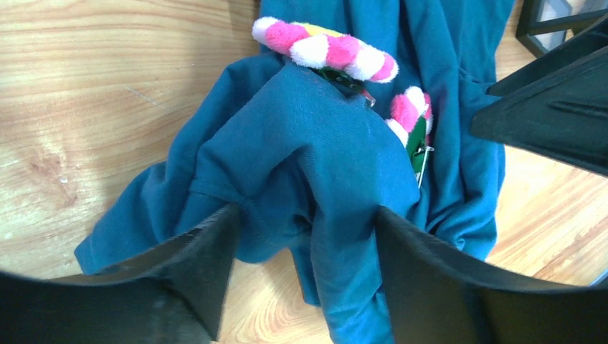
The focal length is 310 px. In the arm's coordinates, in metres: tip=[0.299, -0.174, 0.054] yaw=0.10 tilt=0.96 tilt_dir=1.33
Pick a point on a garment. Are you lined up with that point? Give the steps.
Garment: at (300, 164)
Going straight down, the gripper lands at: (306, 211)
Offset right in the image ≈ -0.016 m
Offset up in the image ≈ 0.022 m
Image right, in the arm's axes = (cos(yaw), sin(yaw)) = (cos(0.10), sin(0.10)) = (0.995, 0.100)
Image up, in the arm's axes = (-sin(yaw), cos(yaw)) = (-0.100, 0.995)
Move = offset right × image right + offset up × image up = -0.016 × (0.995, 0.100) + 0.022 × (-0.100, 0.995) = (-0.018, 0.020) m
Target = tip + move = (0.299, -0.174) + (-0.018, 0.020) = (0.281, -0.154) m
Length of the move = √((-0.018)² + 0.020²) = 0.027 m
Lined up (within 0.02 m)? 0.027 ≥ 0.02, so no
